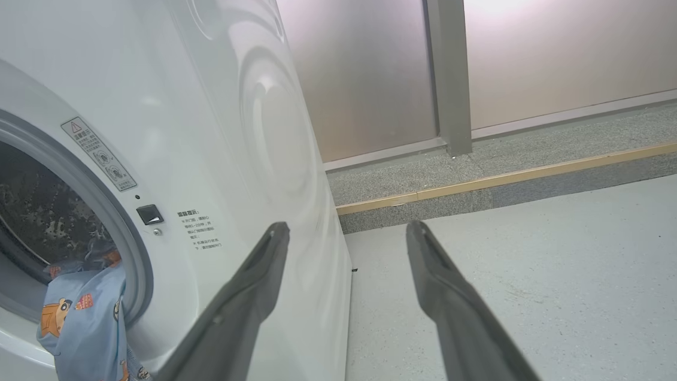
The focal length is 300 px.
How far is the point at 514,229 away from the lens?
85.4 cm

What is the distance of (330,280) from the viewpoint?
613mm

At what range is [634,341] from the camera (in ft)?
1.61

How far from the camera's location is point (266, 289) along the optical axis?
8.6cm

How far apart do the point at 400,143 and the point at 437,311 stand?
47.27 inches

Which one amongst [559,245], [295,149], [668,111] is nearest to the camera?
[295,149]

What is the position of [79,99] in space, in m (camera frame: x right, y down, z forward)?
(-0.227, -0.080, 0.256)

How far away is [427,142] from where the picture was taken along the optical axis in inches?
47.64

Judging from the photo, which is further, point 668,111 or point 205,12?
point 668,111

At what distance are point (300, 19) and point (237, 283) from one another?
1.17 meters

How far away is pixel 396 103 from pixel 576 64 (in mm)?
676

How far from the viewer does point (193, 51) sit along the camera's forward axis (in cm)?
27.3

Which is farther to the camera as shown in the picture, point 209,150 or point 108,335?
point 108,335

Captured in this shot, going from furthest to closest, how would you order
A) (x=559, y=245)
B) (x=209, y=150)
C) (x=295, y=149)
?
(x=559, y=245) → (x=295, y=149) → (x=209, y=150)

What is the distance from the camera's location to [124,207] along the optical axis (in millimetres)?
327

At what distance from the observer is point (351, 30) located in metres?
1.06

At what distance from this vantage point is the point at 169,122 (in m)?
0.26

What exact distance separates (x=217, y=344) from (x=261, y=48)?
450 mm

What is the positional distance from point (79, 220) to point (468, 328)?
2.252ft

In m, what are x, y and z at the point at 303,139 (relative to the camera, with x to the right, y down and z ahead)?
(-0.069, -0.102, 0.594)

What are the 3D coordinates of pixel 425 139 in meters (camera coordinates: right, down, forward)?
(0.366, -0.215, 1.219)

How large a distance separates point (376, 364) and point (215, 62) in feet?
1.99

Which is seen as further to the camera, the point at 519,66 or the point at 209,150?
the point at 519,66
